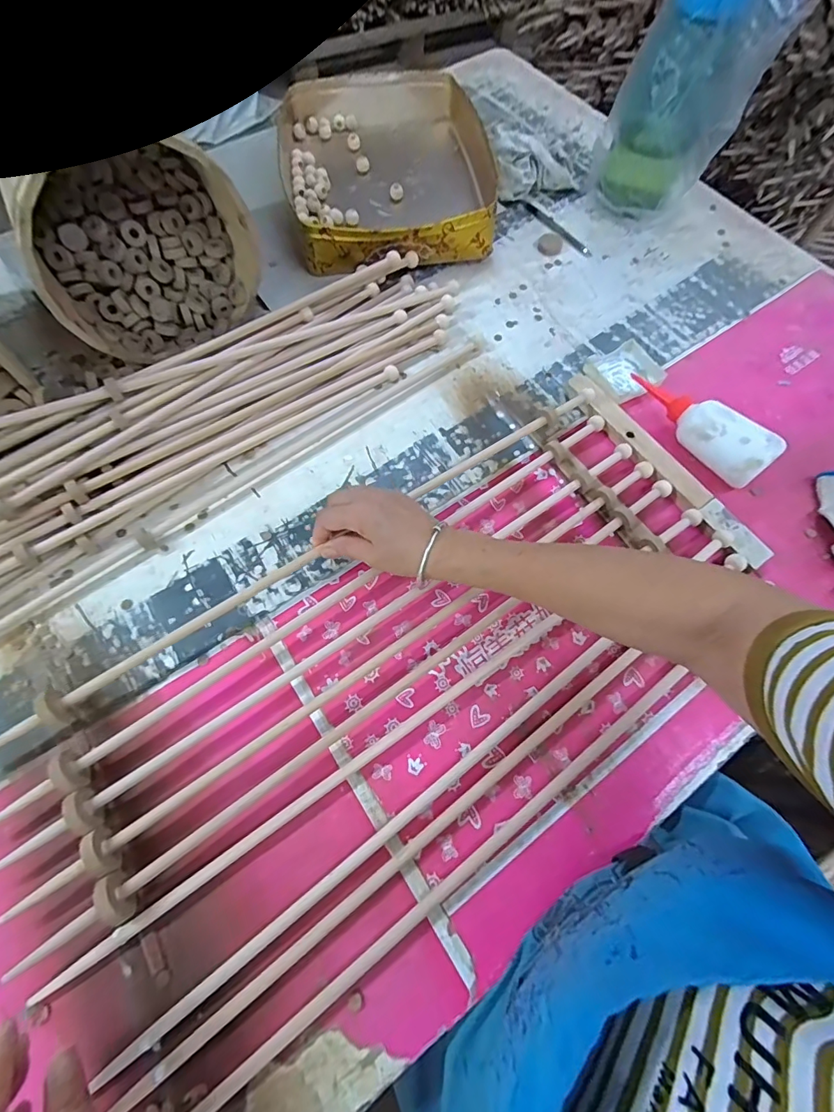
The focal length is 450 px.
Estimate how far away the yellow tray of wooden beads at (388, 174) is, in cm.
68.3
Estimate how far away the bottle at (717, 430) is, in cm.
53.1
